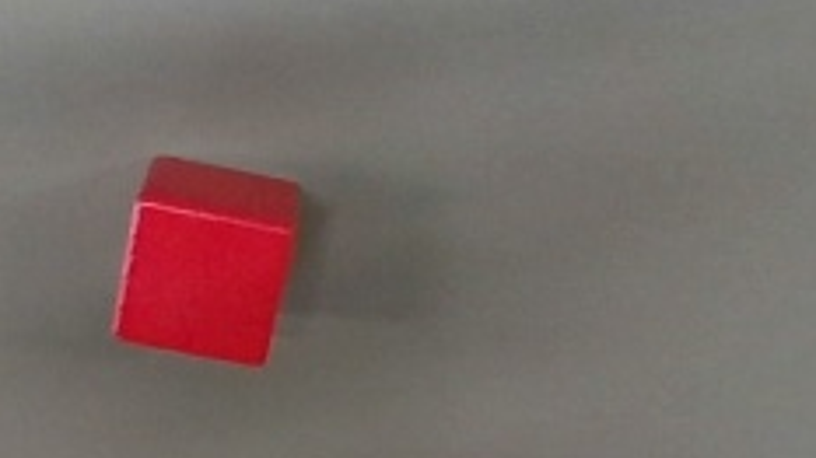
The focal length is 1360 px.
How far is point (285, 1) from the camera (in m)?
0.435
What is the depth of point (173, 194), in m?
0.417
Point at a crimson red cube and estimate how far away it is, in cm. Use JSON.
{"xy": [211, 263], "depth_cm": 41.2}
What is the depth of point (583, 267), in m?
0.467
